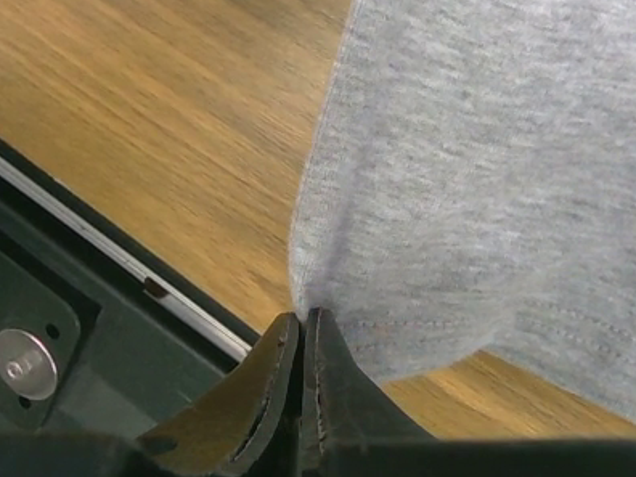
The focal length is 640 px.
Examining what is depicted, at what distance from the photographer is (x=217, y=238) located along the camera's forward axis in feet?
0.65

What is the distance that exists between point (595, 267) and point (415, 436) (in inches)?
3.99

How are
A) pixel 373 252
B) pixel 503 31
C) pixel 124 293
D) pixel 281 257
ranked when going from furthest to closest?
pixel 124 293 → pixel 281 257 → pixel 373 252 → pixel 503 31

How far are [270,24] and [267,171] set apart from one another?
40 millimetres

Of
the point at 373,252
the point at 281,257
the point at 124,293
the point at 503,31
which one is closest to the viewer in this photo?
the point at 503,31

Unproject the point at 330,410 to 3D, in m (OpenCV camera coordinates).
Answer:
(0.002, 0.023, 0.086)

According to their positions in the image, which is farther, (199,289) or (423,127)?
(199,289)

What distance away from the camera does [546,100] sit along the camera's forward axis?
149 mm

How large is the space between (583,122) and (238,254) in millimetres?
105

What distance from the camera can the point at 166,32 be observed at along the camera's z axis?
0.593 ft

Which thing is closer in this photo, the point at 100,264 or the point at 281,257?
the point at 281,257

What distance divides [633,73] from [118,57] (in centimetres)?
14.0

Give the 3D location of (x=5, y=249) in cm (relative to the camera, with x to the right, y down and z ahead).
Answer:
(-11.2, 0.4, 22.7)

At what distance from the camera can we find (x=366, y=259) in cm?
16.9

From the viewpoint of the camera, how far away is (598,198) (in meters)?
0.15

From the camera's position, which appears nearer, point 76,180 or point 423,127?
point 423,127

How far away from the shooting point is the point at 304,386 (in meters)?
0.10

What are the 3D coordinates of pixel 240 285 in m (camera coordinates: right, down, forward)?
(-0.024, 0.015, 0.201)

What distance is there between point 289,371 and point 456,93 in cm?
8.8

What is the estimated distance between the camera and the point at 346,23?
6.32 inches

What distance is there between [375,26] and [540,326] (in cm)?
8.9

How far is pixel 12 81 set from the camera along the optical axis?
206 millimetres

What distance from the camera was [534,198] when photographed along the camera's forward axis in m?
0.16
